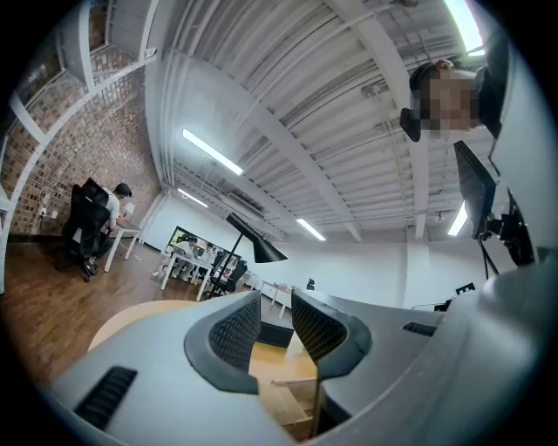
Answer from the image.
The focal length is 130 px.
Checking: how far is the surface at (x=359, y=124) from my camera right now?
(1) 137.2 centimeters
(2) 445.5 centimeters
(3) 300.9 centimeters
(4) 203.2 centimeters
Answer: 1
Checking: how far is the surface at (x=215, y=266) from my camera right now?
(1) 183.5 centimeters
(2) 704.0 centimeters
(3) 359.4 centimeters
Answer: 3
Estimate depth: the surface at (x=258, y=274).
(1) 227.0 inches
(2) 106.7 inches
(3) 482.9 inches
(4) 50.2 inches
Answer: 1
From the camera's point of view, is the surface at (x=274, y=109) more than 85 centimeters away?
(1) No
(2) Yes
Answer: 2
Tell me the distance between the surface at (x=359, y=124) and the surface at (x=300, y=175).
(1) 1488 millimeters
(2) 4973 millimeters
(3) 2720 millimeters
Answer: 1
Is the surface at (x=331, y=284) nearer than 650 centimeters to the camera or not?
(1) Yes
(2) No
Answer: 1
